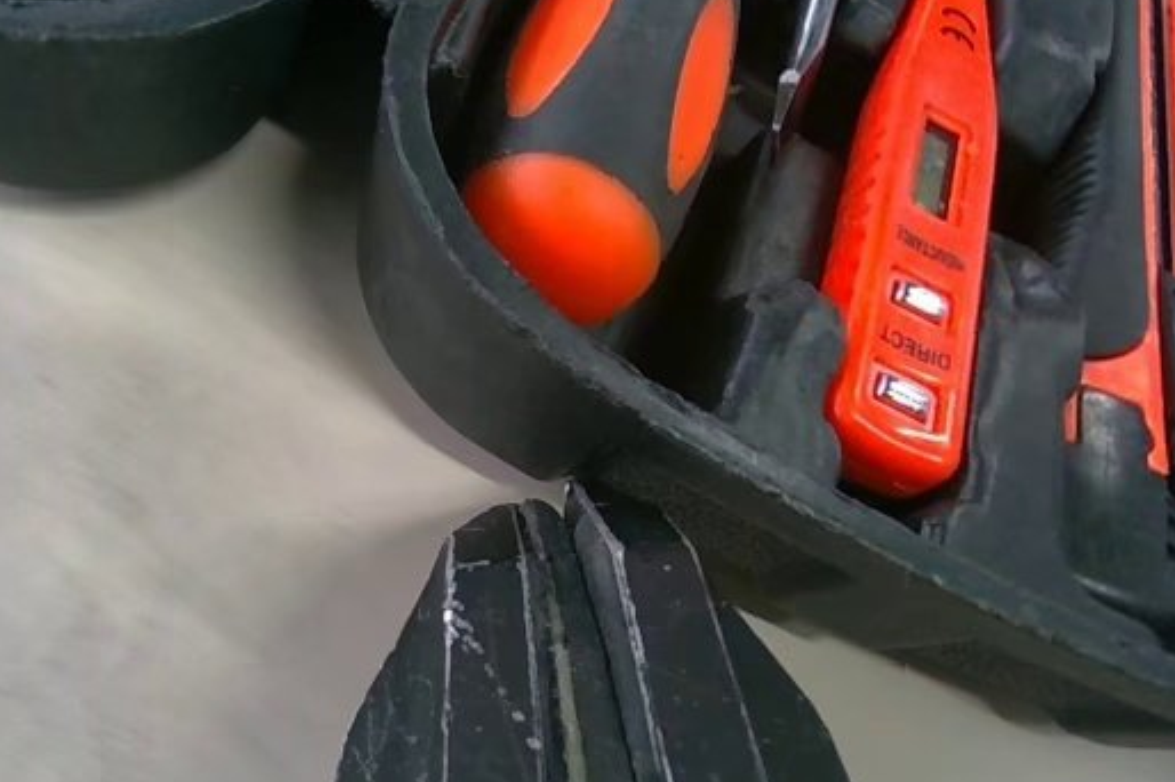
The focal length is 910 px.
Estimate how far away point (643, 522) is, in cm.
8.6
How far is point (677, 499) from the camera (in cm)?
9.1
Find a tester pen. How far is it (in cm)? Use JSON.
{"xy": [915, 232], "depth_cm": 10.9}
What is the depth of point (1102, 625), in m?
0.096
